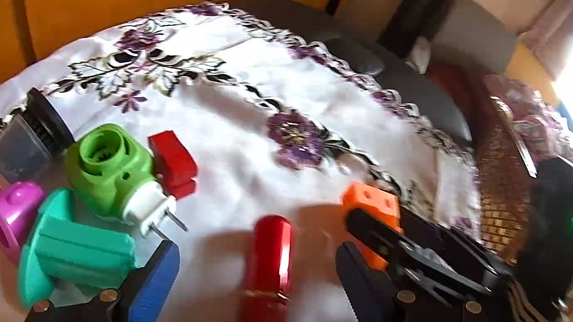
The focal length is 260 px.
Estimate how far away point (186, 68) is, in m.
0.244
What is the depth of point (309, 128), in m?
0.220
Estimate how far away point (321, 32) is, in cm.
41.2
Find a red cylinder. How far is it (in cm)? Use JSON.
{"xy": [267, 284], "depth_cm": 11.8}
